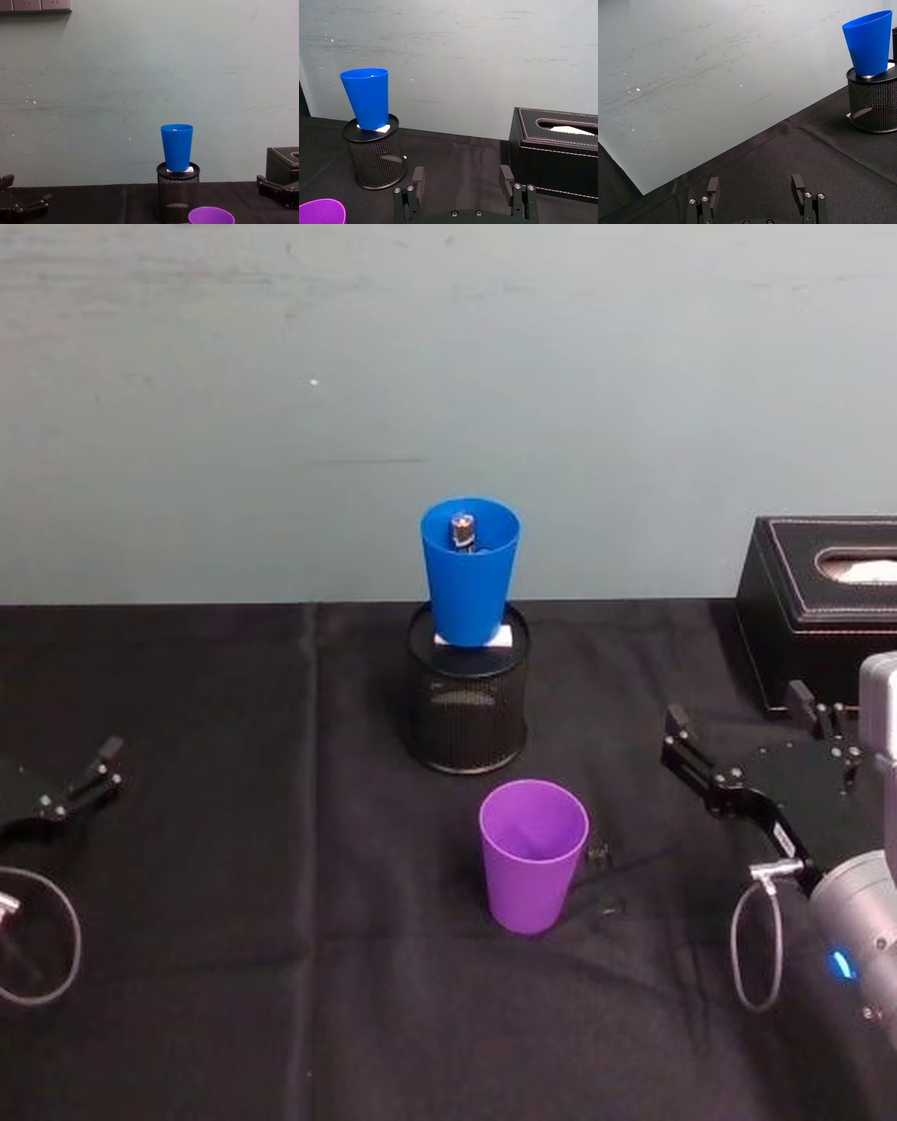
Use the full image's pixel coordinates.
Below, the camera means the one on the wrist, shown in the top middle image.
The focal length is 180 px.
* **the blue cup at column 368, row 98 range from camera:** 244 millimeters
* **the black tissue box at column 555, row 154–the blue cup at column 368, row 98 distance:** 269 millimeters
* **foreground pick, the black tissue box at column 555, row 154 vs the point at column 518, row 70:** the black tissue box at column 555, row 154
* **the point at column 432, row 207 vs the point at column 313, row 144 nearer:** the point at column 432, row 207
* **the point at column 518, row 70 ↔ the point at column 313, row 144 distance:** 638 millimeters
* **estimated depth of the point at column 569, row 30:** 569 millimeters
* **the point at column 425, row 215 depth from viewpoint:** 250 millimeters
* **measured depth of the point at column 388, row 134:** 261 millimeters
